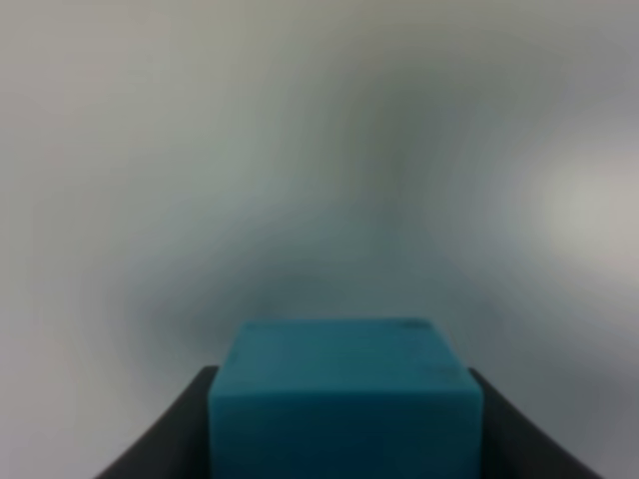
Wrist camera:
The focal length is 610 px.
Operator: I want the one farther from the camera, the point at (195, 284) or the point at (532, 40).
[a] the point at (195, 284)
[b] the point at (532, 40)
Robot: a
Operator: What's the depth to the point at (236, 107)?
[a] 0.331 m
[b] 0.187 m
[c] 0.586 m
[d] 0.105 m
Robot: b
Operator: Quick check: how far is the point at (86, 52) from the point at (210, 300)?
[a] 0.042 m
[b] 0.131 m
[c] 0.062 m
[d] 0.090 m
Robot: d
